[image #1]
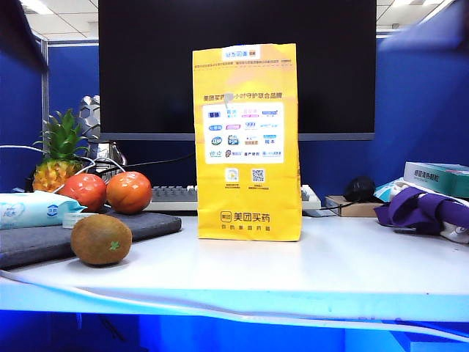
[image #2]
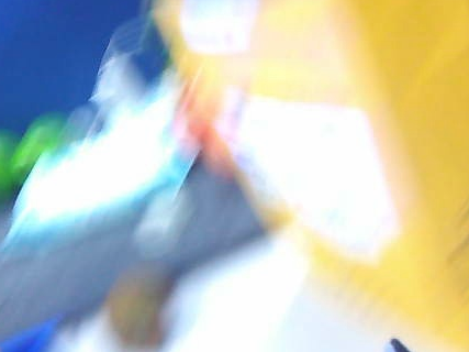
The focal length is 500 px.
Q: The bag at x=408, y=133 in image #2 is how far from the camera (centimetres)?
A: ~23 cm
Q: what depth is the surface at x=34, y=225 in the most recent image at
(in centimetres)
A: ~59 cm
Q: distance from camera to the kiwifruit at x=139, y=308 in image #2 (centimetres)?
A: ~41 cm
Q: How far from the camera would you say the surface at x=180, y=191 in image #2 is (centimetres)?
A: ~54 cm
